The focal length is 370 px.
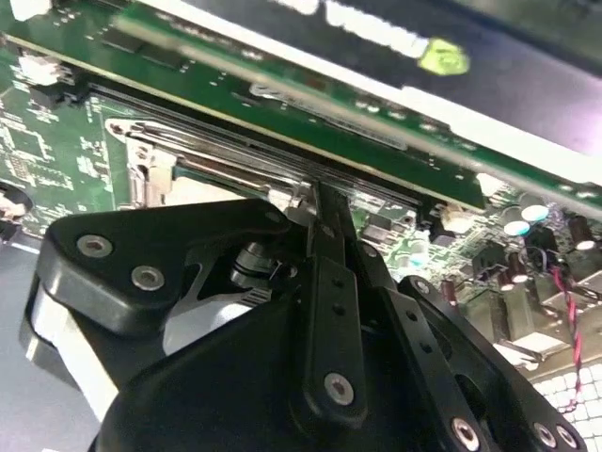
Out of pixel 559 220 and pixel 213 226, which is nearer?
pixel 213 226

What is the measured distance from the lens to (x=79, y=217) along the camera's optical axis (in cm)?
7.6

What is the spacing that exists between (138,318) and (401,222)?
4.83 inches

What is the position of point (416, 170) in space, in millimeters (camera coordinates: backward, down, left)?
(-106, -15, -33)

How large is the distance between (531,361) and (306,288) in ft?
0.476

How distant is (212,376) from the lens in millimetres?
63

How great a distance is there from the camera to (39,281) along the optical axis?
73 mm

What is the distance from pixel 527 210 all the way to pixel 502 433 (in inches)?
3.33

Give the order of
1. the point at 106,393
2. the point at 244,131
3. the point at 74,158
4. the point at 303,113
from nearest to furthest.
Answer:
the point at 106,393
the point at 303,113
the point at 244,131
the point at 74,158

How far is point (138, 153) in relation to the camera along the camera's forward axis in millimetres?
154

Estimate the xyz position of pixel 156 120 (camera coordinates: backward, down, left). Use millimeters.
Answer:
(-144, -40, 55)

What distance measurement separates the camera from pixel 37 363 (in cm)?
8.2

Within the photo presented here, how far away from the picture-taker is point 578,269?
0.491ft

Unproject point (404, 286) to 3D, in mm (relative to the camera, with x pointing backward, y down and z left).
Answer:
(-118, 20, -33)

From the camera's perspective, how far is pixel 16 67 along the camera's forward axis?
0.139 m

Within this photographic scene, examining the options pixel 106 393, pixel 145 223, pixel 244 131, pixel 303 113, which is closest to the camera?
pixel 106 393

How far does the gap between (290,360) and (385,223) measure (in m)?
0.102

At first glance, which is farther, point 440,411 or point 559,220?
point 559,220

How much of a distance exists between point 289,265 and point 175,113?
73 mm

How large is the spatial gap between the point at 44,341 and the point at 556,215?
170 millimetres

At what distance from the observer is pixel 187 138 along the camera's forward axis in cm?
14.7

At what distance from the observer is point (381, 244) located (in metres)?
0.174

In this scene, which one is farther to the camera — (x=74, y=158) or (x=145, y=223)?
(x=74, y=158)
